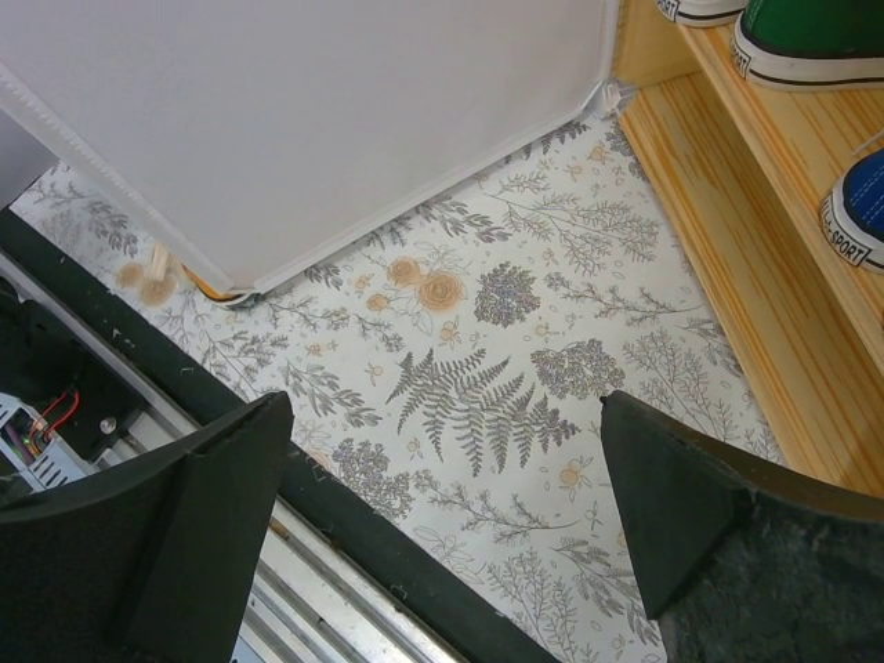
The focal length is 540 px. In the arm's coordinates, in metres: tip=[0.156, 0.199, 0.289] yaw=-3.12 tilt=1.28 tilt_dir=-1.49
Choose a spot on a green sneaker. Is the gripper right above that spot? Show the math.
Green sneaker: pixel (793, 44)
Going straight down, the gripper lands at: (514, 507)
Error right in the picture ~ 0.181 m
Error up in the picture ~ 0.231 m
Picture right, in the arm's axes = (cos(yaw), sin(yaw)) = (cos(-3.12), sin(-3.12)) = (-1.000, -0.022)
Picture up, in the arm's axes = (-sin(yaw), cos(yaw)) = (0.022, -1.000)
Move = error right * picture right + error up * picture up = 0.181 * (-1.000, -0.022) + 0.231 * (0.022, -1.000) = (-0.176, -0.235) m
New position = tip + move = (0.156, 0.199) + (-0.176, -0.235) = (-0.020, -0.036) m
Length of the move = sqrt((-0.176)**2 + (-0.235)**2) = 0.294 m
Lined up (within 0.02 m)? 0.294 >= 0.02, so no
